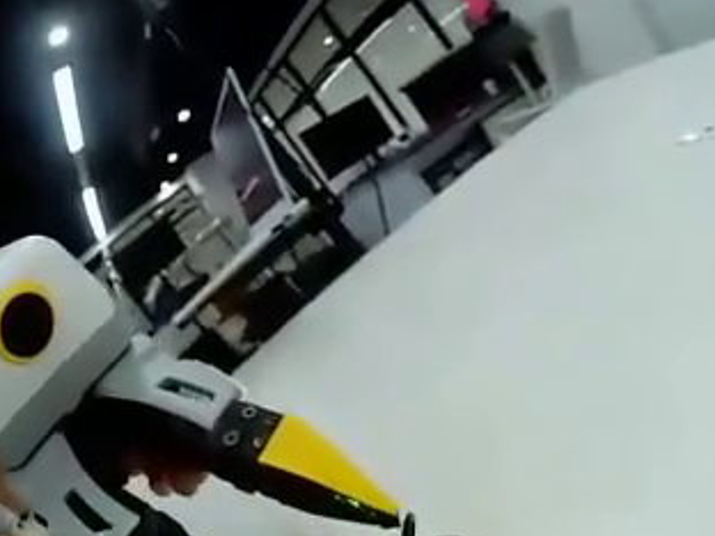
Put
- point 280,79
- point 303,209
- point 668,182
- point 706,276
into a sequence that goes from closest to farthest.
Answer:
point 706,276 → point 668,182 → point 303,209 → point 280,79

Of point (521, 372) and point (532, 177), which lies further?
point (532, 177)

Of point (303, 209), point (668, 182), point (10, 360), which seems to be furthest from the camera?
point (303, 209)

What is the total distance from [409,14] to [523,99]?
160.4 cm

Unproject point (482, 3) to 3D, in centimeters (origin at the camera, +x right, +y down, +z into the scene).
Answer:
(56.6, -129.9, 204.3)

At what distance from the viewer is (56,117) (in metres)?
2.80

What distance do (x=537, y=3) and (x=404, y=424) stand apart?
213.2cm

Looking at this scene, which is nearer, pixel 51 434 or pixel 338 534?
pixel 51 434

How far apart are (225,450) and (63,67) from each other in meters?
3.05

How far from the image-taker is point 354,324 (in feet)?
1.52

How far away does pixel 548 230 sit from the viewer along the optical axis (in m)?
0.37

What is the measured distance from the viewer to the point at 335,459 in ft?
0.47

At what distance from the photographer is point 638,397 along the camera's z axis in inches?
6.31

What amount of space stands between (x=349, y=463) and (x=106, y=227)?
4986 millimetres

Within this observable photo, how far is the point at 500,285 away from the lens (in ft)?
1.09

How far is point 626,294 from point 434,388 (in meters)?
0.12

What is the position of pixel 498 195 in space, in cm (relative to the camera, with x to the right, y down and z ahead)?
(16.5, -8.8, 55.4)

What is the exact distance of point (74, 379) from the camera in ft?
0.50

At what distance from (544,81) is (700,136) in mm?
2005

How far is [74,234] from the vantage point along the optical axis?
4.20 meters

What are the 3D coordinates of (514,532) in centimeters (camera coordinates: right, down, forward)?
(5.4, 9.1, 14.4)

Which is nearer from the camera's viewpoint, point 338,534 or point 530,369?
point 338,534

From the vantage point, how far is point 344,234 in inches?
33.31
